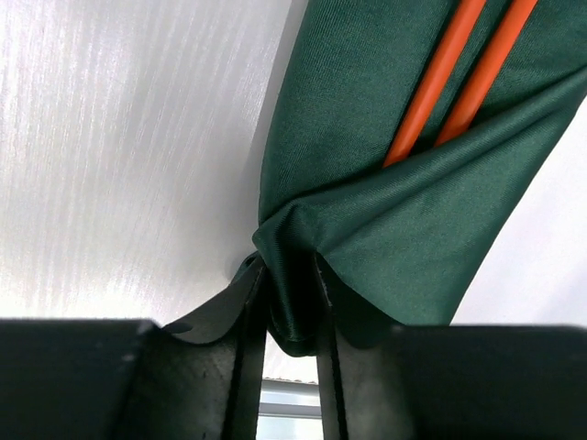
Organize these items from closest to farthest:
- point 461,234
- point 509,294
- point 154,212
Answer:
point 154,212
point 461,234
point 509,294

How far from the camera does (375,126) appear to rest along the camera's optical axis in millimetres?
133

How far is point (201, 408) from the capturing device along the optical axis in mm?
52

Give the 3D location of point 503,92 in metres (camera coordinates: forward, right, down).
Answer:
(0.136, 0.080, -0.049)

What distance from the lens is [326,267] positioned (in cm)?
12.9

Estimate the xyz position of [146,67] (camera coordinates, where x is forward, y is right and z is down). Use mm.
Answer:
(112, -47, -48)

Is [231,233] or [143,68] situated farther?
[231,233]

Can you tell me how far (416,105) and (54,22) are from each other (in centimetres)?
11.7

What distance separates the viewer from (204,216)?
5.45 inches

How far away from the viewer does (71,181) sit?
0.121 m

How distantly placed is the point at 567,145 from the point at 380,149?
0.327ft

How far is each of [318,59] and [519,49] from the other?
76 millimetres

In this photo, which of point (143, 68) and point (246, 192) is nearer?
point (143, 68)

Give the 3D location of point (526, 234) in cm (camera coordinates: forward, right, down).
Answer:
(18.6, 12.0, 0.8)

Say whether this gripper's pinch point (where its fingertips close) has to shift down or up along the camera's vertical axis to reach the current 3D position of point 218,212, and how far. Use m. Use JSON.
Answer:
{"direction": "up", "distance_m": 0.021}

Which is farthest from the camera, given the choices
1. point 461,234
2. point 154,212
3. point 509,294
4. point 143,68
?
point 509,294

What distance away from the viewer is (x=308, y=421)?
0.210m

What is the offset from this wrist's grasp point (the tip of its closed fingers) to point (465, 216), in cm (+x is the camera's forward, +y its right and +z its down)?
(0.6, 7.7, -1.9)

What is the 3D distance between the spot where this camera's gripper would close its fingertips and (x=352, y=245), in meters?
0.028

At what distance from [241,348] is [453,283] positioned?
14.1 cm

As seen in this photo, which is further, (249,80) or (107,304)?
(107,304)

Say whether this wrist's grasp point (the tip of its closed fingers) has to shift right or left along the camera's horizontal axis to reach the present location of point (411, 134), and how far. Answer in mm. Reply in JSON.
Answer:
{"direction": "right", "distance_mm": 46}

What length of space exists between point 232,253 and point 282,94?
0.216ft

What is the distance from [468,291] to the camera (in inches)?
7.64

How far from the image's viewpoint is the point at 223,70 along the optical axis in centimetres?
11.8

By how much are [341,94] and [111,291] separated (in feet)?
0.383

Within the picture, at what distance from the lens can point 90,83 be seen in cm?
11.0
